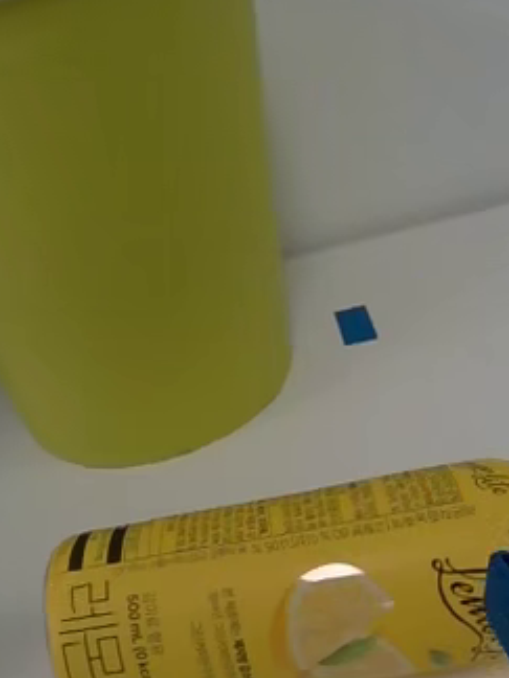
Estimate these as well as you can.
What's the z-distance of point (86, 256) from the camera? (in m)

0.339 m.

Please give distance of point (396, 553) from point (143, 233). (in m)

0.166 m.

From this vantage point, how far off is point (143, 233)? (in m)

0.341 m.

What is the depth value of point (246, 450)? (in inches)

15.9 in.

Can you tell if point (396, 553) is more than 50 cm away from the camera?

No.

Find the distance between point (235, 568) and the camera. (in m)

0.257 m.

